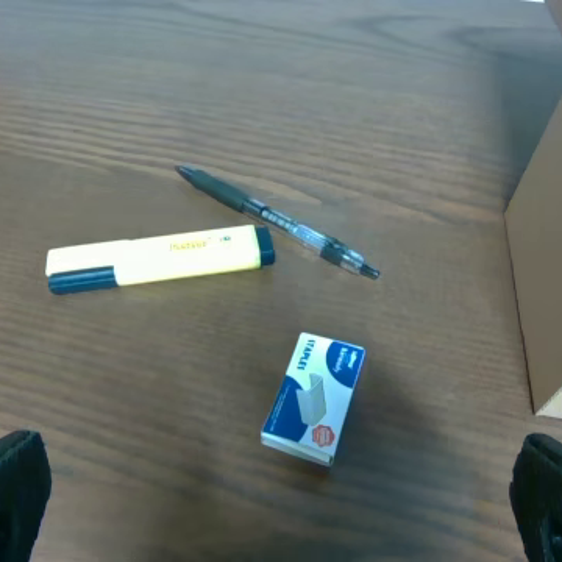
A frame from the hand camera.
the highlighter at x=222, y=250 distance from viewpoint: 0.267 m
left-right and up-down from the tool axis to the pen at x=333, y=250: 0.031 m to the right, then 0.035 m down
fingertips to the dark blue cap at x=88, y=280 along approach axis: 0.160 m
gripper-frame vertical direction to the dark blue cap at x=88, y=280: down
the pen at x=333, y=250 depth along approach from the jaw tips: 0.187 m
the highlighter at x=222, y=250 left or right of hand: left
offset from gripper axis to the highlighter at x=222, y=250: 0.028 m to the left, then 0.031 m down
